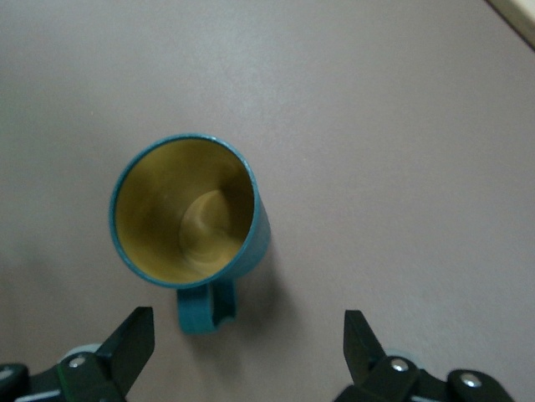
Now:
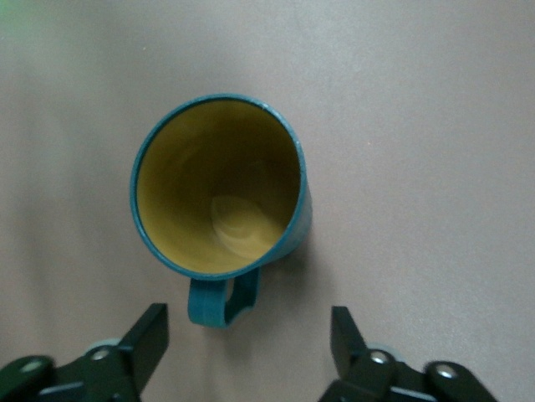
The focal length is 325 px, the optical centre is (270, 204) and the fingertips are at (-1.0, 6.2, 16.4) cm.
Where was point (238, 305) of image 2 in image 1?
[221, 314]
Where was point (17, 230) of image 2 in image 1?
out of view
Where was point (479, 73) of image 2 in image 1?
[377, 91]
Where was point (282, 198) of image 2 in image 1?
[241, 219]
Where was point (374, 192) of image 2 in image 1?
[317, 198]
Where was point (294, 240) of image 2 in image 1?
[259, 247]
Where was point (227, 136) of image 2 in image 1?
[185, 171]
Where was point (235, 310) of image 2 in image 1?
[219, 318]
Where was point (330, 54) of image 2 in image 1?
[258, 94]
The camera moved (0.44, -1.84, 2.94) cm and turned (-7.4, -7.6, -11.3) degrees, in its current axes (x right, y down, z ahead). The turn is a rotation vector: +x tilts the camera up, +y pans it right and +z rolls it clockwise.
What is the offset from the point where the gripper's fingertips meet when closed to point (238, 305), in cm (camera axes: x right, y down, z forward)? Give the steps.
Same point in image 1: (221, 314)
Lens distortion: small
Without the rotation = (221, 314) rotated by (7.4, 7.6, 11.3) degrees = (250, 261)
Shift in y = 261 − 305 = -44 px
Pixels from centre = 261 − 204 = 57 px
Depth = (focal length × move down − pixels from centre × move ahead) / shift = (325 × (-1.84) − 57 × 2.94) / (-44) = (-598 − 167.58) / (-44) = -765.58 / (-44) = 17.4 cm
Right of the camera = (x − centre x) × depth / focal length = (238 − 270) × 17.4 / 325 = -1.7 cm
Down from the camera = (y − centre y) × depth / focal length = (305 − 204) × 17.4 / 325 = 5.4 cm
Offset = (right, down, depth) − fingertips = (-1.7, 5.4, 17.4) − (-1.0, 6.2, 16.4) = (-0.7, -0.8, 1.0) cm
Would the fingertips close on that exact spot? maybe
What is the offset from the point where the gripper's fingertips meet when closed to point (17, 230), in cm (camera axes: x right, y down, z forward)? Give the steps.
Same point in image 1: out of view, so can't triangulate
Depth by eye ≈ 26.8 cm
Right of the camera = (x − centre x) × depth / focal length = (17 − 270) × 26.8 / 325 = -20.9 cm
Down from the camera = (y − centre y) × depth / focal length = (230 − 204) × 26.8 / 325 = 2.1 cm
Offset = (right, down, depth) − fingertips = (-20.9, 2.1, 26.8) − (-1.0, 6.2, 16.4) = (-19.9, -4.1, 10.4) cm
Would the fingertips close on that exact spot? no
